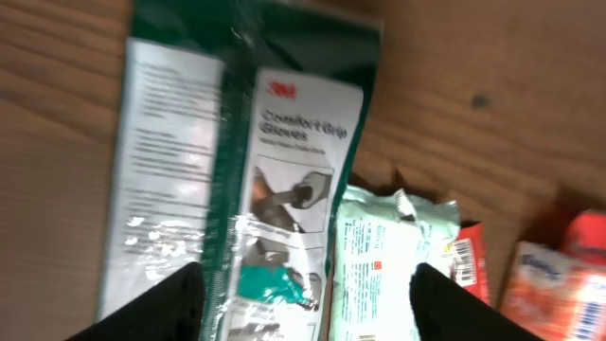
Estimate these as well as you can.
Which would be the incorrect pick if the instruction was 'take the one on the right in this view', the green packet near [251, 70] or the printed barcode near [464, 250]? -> The green packet
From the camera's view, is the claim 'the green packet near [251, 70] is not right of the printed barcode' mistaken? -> No
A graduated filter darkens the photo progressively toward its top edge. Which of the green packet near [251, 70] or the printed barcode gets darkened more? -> The green packet
